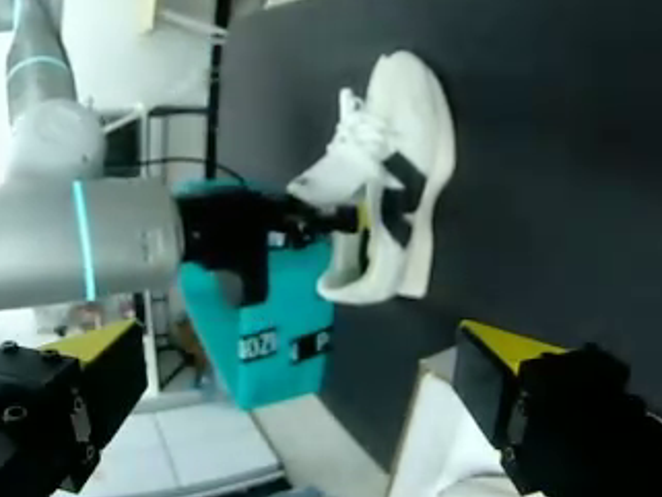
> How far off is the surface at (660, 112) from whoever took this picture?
0.25 m
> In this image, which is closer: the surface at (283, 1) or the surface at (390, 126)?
the surface at (390, 126)
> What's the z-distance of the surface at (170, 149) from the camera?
3.19 m
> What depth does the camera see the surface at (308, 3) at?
0.66 m
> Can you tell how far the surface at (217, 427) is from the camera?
3.30 m
